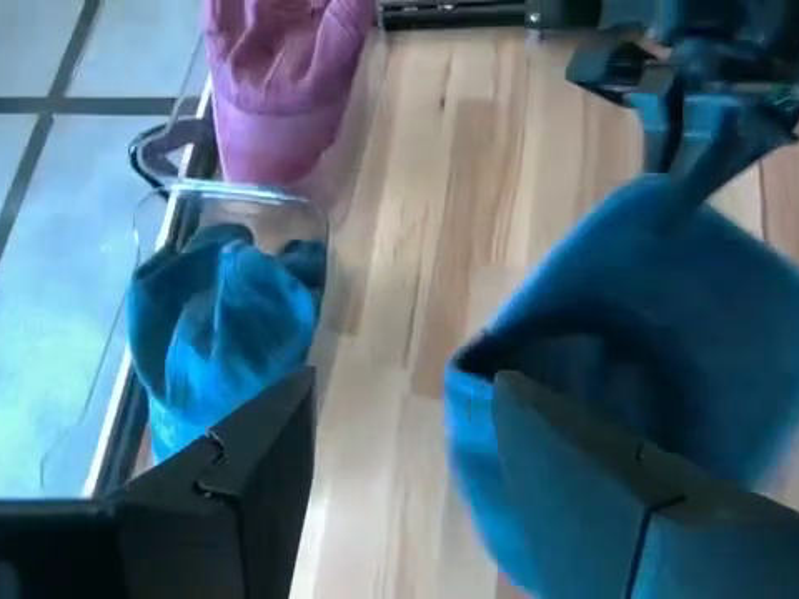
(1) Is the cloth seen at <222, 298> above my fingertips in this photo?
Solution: Yes.
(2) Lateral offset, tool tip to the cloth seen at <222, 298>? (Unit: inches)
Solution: Probably 4.4 in left.
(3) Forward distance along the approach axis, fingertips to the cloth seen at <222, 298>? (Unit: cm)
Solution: About 25.5 cm.
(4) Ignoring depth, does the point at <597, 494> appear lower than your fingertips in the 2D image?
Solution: Yes.
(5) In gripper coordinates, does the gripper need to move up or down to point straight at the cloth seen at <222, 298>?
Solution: Move down.
